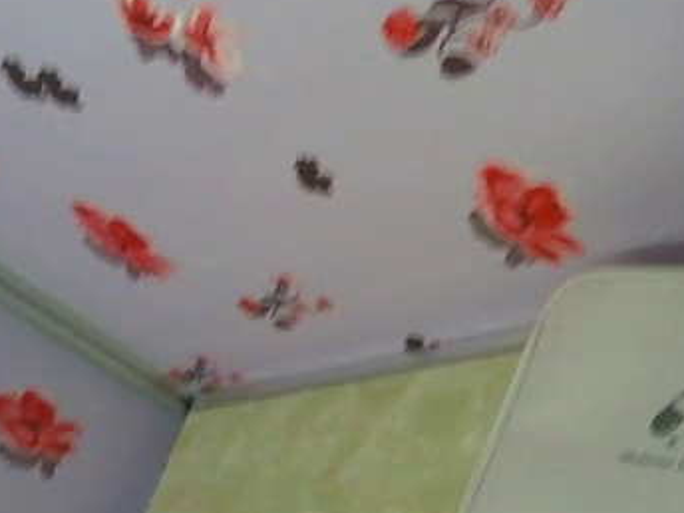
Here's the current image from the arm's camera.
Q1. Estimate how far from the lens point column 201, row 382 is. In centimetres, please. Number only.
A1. 102.1

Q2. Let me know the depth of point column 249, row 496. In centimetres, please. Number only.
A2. 80.7

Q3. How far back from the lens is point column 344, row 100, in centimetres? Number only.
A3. 57.2

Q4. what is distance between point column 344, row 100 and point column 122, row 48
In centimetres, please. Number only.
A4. 17.3

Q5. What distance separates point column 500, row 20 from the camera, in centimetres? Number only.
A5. 47.9

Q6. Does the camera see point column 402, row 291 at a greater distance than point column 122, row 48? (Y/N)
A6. Y

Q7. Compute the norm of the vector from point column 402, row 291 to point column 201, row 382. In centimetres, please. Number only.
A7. 39.6

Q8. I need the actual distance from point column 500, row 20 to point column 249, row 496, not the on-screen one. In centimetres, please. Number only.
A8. 54.8

